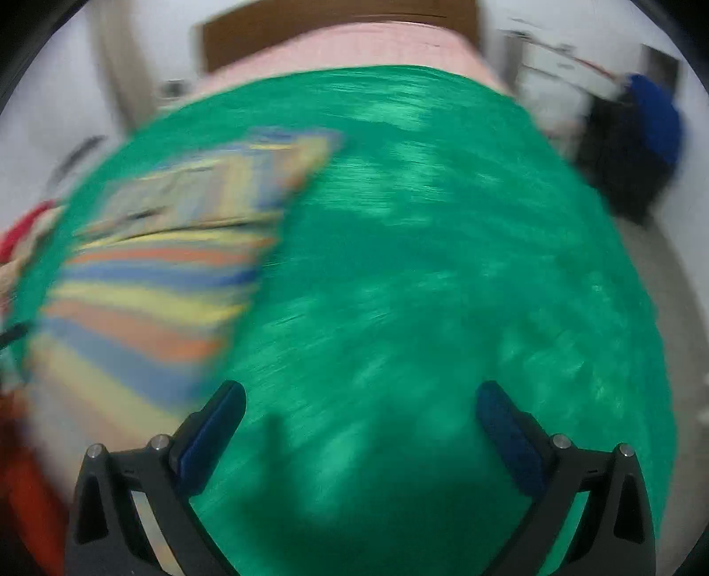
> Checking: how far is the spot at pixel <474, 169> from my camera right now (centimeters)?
22.5 cm
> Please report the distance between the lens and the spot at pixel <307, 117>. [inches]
13.8 in
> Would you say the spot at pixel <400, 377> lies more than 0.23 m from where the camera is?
No
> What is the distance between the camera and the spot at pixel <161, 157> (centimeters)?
38.0 cm
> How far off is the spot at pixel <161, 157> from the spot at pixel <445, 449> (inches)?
24.8 in
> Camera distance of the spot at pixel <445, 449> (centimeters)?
11.1 cm
